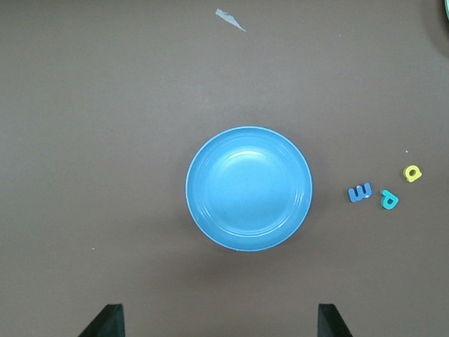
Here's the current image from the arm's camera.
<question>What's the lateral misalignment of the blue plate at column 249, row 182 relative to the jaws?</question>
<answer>2.0 centimeters to the right.</answer>
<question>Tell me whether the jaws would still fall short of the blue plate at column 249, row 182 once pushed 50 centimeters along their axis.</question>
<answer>No.</answer>
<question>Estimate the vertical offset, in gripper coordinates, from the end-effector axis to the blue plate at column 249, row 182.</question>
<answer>3.6 centimeters up.</answer>
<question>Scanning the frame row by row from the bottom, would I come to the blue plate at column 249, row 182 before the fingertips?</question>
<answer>No.</answer>
